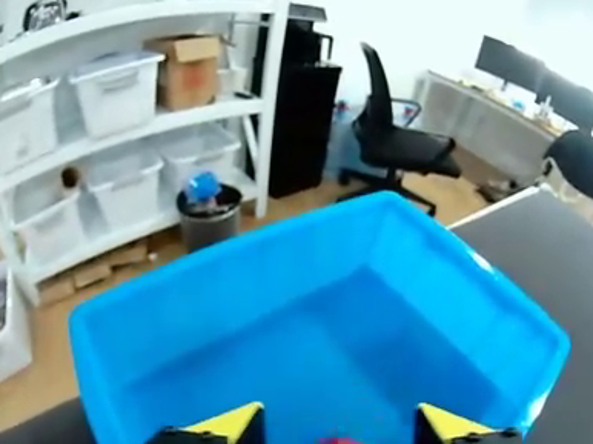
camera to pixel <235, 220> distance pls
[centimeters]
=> About 120.8 cm.
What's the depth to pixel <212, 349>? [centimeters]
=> About 19.0 cm.
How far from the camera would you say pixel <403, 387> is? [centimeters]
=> About 18.0 cm.
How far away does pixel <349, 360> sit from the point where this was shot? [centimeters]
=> About 19.5 cm.
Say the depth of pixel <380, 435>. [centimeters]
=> About 15.3 cm.
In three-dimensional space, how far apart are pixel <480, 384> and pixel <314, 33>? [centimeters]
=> About 157.6 cm.
